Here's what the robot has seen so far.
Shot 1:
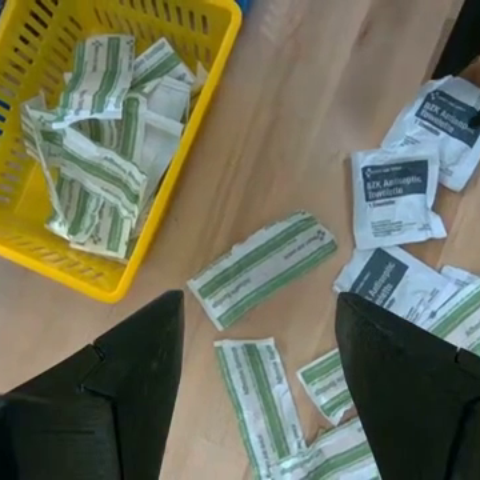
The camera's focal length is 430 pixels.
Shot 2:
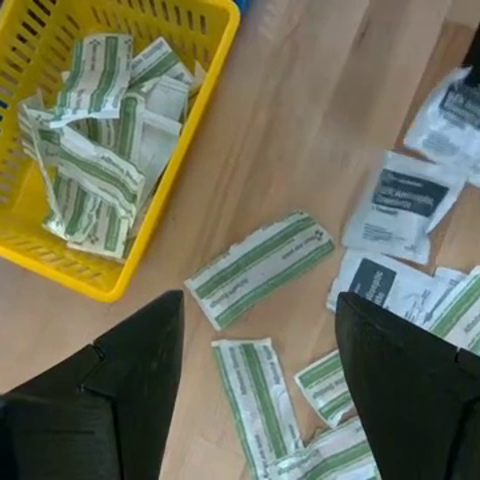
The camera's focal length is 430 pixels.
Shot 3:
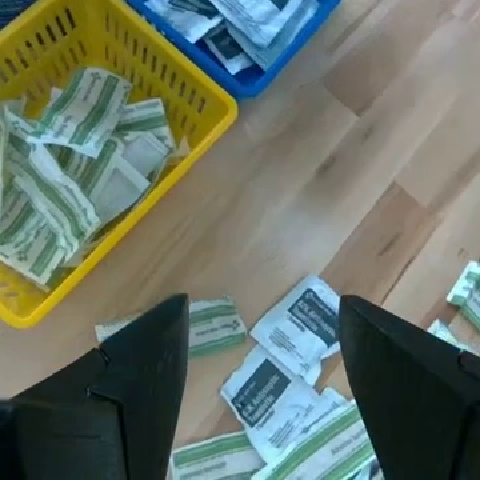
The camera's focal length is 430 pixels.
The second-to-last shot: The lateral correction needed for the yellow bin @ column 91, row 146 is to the left.
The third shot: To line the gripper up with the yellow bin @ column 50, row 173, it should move 10.0 centimeters left and 1.4 centimeters up.
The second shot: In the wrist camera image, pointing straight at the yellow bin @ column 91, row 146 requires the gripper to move up.
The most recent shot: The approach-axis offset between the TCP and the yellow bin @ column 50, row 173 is 12.1 centimeters.
